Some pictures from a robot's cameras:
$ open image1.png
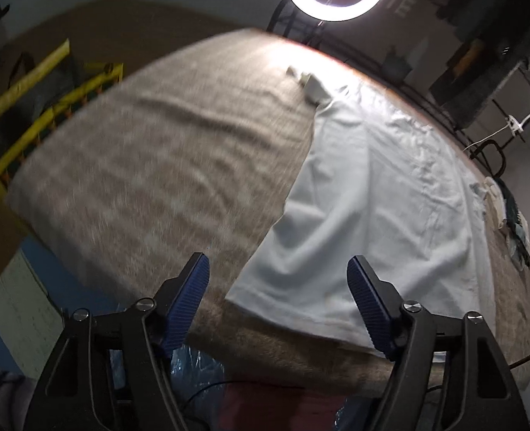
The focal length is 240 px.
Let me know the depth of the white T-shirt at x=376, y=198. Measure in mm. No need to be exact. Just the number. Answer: 249
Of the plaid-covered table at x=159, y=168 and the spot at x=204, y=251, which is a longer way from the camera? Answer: plaid-covered table at x=159, y=168
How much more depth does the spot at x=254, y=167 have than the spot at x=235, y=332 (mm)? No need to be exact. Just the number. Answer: 79
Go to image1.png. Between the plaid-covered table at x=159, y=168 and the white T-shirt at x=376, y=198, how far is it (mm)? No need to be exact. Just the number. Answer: 229
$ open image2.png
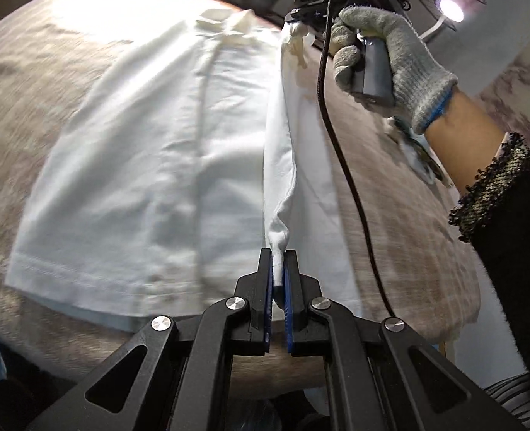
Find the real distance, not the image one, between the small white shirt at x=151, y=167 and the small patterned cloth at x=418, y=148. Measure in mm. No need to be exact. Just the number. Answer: 483
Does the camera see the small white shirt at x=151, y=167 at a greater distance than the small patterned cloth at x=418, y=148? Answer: Nope
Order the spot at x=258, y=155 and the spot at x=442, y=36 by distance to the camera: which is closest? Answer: spot at x=258, y=155
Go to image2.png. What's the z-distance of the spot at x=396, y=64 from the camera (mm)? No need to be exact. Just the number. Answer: 143
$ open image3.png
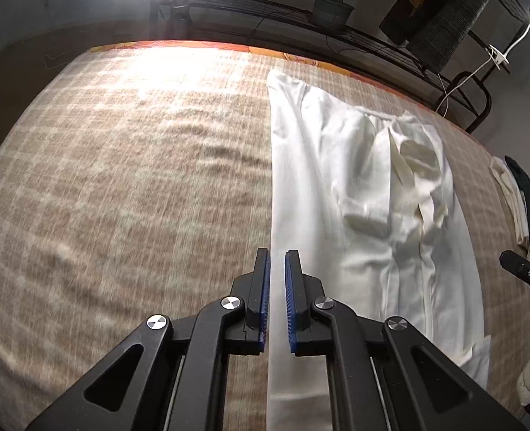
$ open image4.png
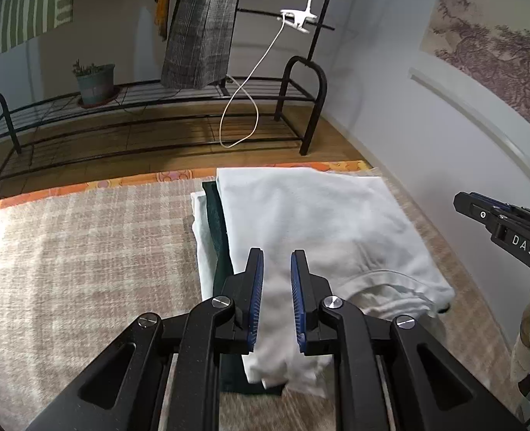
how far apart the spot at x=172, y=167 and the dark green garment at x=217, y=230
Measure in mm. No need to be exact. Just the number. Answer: 670
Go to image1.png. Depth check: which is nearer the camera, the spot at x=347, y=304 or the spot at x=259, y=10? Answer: spot at x=347, y=304
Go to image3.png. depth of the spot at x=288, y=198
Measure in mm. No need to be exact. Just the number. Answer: 175
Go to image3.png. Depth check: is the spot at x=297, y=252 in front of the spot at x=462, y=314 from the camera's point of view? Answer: Yep
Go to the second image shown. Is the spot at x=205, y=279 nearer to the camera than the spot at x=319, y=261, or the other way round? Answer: spot at x=205, y=279
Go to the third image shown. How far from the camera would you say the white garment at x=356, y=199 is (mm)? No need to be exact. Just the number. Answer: 170
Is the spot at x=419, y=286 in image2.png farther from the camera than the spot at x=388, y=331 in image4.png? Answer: Yep
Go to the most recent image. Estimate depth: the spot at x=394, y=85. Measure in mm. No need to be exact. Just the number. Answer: 798
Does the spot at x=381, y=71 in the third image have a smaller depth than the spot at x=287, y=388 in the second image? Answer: Nope
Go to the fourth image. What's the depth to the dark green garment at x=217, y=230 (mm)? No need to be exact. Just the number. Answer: 195
